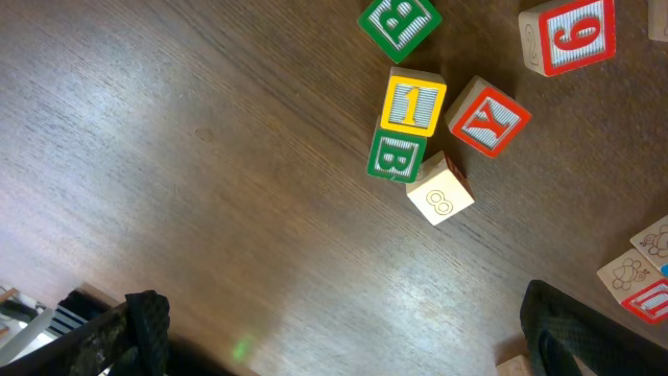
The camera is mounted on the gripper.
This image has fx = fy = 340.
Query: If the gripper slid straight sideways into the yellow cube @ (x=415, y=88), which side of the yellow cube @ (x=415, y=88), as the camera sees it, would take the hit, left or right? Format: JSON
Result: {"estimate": "left"}
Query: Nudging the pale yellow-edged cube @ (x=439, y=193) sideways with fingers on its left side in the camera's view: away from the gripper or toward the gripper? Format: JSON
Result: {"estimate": "away from the gripper"}
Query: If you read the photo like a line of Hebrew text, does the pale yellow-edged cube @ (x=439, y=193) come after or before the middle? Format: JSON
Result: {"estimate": "before"}
